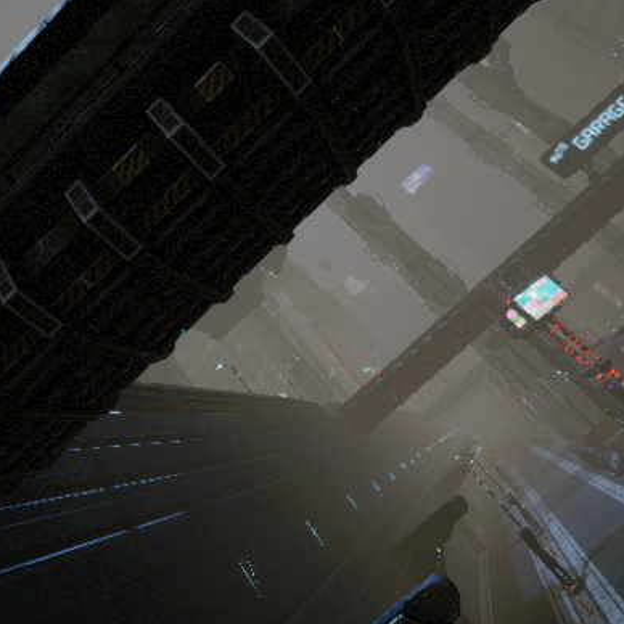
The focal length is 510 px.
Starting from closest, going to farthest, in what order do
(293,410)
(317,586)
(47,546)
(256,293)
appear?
(47,546) → (317,586) → (293,410) → (256,293)

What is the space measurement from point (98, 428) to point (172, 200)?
7598 mm

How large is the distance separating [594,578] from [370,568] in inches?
337

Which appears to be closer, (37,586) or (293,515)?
(37,586)

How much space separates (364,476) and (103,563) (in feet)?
70.4

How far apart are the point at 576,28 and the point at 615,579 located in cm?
5671

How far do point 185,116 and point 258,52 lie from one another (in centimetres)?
105

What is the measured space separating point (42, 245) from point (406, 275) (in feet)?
171

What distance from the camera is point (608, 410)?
31123 millimetres

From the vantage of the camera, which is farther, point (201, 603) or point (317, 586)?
point (317, 586)

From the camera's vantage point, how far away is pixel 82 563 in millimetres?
8488

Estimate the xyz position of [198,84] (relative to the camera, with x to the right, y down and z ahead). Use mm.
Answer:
(-1287, -2577, 5508)

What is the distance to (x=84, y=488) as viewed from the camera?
32.6 feet

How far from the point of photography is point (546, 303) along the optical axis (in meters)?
24.1

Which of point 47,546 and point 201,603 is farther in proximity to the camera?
point 201,603

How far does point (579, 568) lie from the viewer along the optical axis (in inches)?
900

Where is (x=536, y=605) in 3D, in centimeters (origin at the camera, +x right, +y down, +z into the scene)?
(890, 1169, 2285)

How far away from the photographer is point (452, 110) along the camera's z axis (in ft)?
190

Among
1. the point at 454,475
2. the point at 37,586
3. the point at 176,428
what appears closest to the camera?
the point at 37,586

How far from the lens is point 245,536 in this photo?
45.7ft

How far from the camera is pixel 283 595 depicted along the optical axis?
13.5 meters

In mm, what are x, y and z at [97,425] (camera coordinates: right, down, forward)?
(-4856, 2511, 11436)

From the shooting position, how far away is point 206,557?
1186cm
